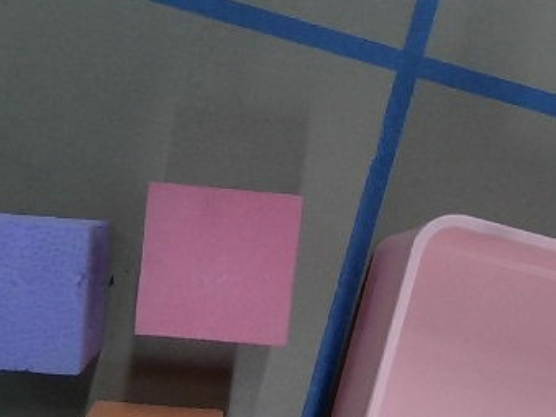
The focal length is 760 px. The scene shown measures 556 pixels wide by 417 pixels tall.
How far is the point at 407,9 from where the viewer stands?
0.359m

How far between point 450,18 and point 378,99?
5.0cm

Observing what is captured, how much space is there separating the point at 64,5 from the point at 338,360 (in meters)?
0.204

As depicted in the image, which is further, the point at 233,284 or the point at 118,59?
the point at 118,59

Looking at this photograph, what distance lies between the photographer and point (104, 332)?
347mm

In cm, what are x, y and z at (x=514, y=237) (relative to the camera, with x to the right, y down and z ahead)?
(8.1, 1.0, 26.3)

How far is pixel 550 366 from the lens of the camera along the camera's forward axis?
363 millimetres

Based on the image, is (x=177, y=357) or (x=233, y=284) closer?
(x=233, y=284)

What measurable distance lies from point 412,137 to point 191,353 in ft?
0.475

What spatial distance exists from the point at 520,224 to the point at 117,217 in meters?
0.190

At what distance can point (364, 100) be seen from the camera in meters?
0.358

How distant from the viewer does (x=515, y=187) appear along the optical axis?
0.364 m

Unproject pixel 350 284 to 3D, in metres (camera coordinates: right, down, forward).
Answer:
(0.034, 0.036, 0.358)

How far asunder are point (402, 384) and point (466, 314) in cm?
4.5

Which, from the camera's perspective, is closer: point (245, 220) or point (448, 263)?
point (245, 220)

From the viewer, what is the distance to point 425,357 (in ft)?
1.174

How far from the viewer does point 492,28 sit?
0.363 metres

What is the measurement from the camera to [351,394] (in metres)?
0.309

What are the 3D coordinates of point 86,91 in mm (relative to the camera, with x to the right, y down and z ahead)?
(-86, -53, 347)

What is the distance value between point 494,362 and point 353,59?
157 mm

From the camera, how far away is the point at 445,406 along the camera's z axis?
1.176 feet
